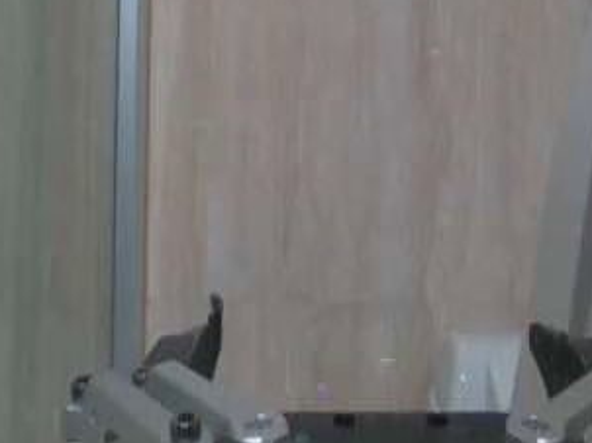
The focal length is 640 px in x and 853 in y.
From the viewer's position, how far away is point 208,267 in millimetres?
827

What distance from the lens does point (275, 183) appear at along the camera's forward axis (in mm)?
824

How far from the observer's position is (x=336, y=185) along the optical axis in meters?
0.82

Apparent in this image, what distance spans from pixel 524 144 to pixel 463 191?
0.09m

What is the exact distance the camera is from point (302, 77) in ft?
2.70

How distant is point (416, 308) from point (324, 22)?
30.2 centimetres

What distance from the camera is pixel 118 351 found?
75.7 centimetres

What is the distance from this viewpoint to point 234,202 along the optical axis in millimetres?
826

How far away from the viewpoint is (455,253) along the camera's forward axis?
2.659 ft

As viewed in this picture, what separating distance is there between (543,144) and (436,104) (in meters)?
0.14

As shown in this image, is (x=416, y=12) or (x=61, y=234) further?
(x=416, y=12)

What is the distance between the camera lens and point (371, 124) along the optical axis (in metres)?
0.82

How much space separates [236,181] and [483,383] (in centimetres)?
36.4

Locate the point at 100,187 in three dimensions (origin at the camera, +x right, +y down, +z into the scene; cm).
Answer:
(-22.1, -3.1, 74.4)

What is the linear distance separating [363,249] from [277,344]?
140mm

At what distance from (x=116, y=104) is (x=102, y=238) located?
12.0 cm

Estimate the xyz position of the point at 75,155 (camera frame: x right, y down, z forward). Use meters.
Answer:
(-0.233, -0.054, 0.692)

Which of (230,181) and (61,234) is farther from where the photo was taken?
(230,181)

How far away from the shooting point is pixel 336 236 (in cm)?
82.1

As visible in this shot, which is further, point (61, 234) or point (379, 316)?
point (379, 316)

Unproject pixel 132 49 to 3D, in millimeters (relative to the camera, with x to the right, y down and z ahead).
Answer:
(-200, -158, 783)
